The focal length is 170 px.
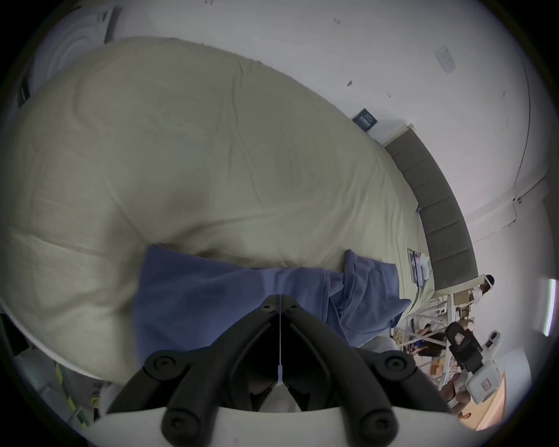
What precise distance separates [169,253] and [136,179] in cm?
10.6

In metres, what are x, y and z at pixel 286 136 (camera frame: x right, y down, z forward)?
(0.014, -0.194, 0.333)

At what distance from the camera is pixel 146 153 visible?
0.16m

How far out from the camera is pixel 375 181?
1.789 feet

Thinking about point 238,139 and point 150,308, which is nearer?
point 150,308

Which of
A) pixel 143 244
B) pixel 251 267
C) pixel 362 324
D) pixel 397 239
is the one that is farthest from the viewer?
pixel 397 239

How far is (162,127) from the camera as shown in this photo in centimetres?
18.2

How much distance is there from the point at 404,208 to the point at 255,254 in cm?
80.2

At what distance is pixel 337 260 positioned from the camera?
271mm

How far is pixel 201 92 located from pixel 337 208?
0.39 metres

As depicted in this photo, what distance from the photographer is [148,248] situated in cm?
12.7

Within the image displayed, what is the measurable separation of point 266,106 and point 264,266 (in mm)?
386

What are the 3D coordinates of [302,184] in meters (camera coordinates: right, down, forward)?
(0.041, -0.073, 0.292)

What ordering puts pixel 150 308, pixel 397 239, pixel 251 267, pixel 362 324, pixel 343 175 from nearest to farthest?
pixel 150 308 → pixel 251 267 → pixel 362 324 → pixel 343 175 → pixel 397 239

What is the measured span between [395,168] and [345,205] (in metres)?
0.88

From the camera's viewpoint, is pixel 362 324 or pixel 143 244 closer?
pixel 143 244

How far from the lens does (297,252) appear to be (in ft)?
0.76

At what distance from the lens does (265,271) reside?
0.18m

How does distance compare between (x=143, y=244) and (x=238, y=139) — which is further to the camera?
(x=238, y=139)

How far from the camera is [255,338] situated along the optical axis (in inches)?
2.40

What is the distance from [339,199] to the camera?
0.34 meters

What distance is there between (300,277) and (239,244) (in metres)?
0.09

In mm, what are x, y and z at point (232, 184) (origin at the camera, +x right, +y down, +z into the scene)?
(-64, -53, 214)
